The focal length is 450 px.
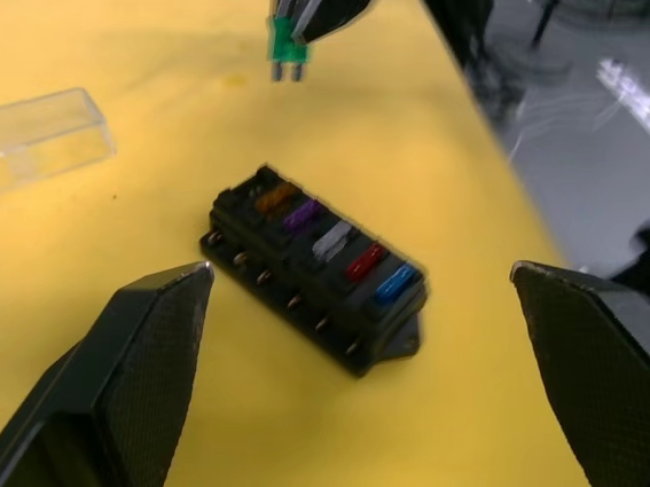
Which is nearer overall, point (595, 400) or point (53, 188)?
point (595, 400)

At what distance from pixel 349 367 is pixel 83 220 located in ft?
0.44

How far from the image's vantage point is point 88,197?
0.690 ft

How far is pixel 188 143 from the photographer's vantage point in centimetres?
24.3

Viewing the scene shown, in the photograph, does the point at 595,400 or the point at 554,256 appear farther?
the point at 554,256

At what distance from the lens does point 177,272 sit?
3.60 inches

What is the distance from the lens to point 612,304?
7.3 centimetres

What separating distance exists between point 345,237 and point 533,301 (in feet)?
0.31

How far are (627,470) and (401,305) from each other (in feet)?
0.34

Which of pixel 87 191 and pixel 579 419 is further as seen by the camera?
pixel 87 191

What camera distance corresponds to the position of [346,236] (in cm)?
18.1

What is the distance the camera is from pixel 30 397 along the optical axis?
5.8cm

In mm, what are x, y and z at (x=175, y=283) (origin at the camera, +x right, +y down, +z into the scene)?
(-27, 7, 81)

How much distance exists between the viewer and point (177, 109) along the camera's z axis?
26.2cm

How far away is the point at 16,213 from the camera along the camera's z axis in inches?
7.77

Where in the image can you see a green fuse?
[288,44]

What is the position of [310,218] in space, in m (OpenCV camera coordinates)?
(-0.006, -0.011, 0.187)
